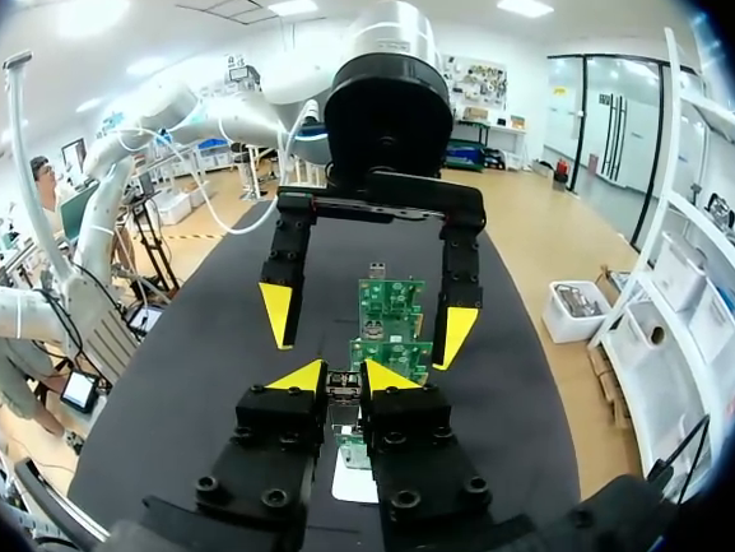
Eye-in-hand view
Q1. If I'm looking through this camera, how far away is the green network cards located at (390, 302)?
(A) 65.7 cm
(B) 27.1 cm
(C) 42.2 cm
A1. (B)

Q2. Is the module located at (344, 383) less than 5 cm out from the lens?
(A) Yes
(B) No
A2. (B)

Q3. Looking at this photo, is the spot at pixel (210, 312) or the spot at pixel (558, 214) farther from where the picture was taken?
(A) the spot at pixel (210, 312)
(B) the spot at pixel (558, 214)
A3. (B)

Q4. Depth comparison between the spot at pixel (405, 274) and the spot at pixel (531, 88): which is farther?
(A) the spot at pixel (531, 88)
(B) the spot at pixel (405, 274)
A4. (A)

Q5. What's the z-distance of the spot at pixel (187, 375) from the camera?
(A) 31.9 cm
(B) 14.6 cm
(C) 6.7 cm
A5. (A)

